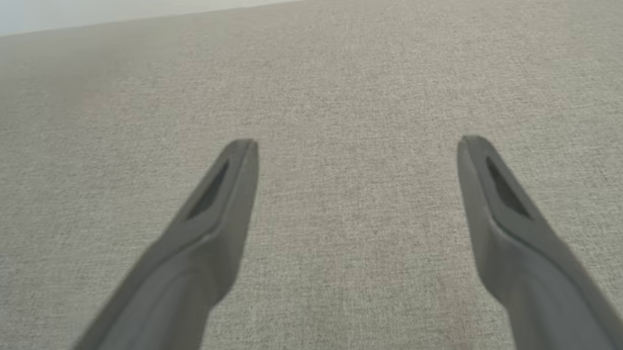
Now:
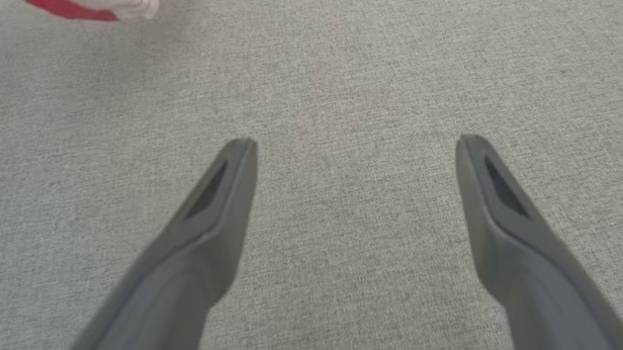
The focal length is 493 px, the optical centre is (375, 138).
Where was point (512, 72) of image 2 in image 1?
out of view
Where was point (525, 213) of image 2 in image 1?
on the gripper
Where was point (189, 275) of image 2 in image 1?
on the gripper
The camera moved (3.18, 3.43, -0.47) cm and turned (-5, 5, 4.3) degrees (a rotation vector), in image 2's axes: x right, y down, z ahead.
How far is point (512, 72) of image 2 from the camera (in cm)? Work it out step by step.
Same point in image 1: out of view, so can't triangulate
Depth ≈ 25.3 cm
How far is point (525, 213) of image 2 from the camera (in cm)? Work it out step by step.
Same point in image 1: it moves with the camera, so can't triangulate
Depth ≈ 8.8 cm
